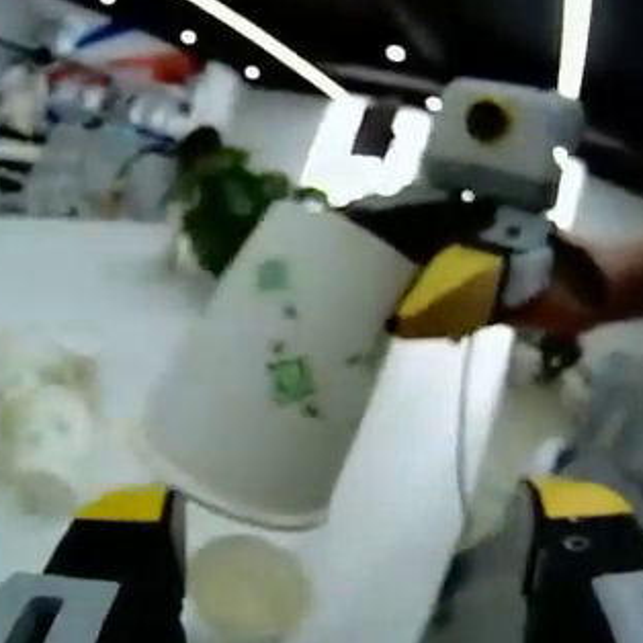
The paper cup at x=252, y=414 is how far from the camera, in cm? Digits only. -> 10.2
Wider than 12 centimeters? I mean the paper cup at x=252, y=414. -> no
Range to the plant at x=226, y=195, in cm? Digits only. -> 76.5
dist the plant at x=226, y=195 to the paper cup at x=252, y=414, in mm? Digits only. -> 723
